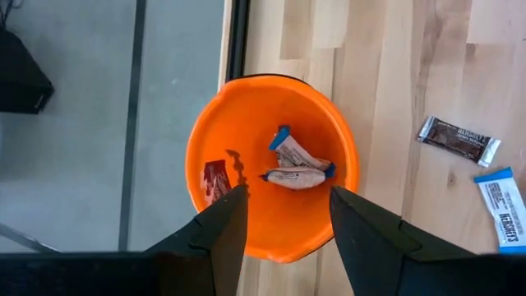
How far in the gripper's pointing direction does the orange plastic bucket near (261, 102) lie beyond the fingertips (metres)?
Roughly 0.185 metres
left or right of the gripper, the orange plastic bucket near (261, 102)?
Left
